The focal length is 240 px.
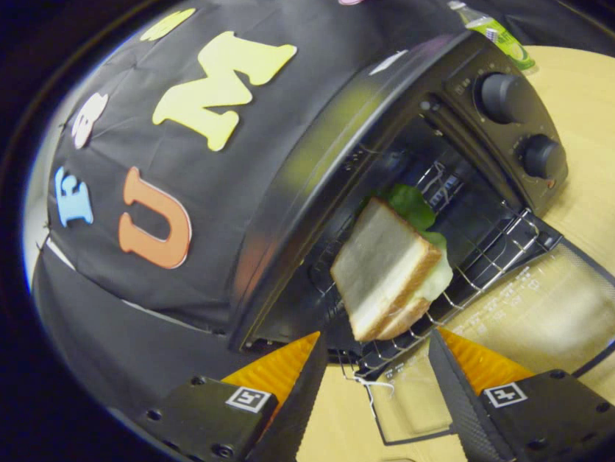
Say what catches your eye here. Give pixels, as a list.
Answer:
- rack [488, 256]

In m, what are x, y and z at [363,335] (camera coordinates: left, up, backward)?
(-0.039, -0.092, -0.162)

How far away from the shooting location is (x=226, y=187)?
59.8 centimetres

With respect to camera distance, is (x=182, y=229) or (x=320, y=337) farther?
(x=182, y=229)

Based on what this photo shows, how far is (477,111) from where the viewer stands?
8.2 centimetres

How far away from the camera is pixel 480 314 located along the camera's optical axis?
16.2 cm

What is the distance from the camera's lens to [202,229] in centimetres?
64.5

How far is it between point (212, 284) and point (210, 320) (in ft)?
0.672

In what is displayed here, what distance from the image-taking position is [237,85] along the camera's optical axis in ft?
1.585

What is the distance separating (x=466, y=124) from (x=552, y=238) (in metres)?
0.117

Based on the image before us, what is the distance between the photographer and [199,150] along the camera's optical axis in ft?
1.826

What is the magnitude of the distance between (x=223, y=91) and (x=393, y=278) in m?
0.647

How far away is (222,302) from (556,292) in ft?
2.789

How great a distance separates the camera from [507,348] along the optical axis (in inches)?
4.70

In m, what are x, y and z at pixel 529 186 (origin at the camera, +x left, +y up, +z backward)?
(-0.149, 0.039, -0.107)

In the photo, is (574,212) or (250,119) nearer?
(574,212)

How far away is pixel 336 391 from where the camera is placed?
0.274 m

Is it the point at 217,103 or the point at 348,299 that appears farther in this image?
the point at 217,103
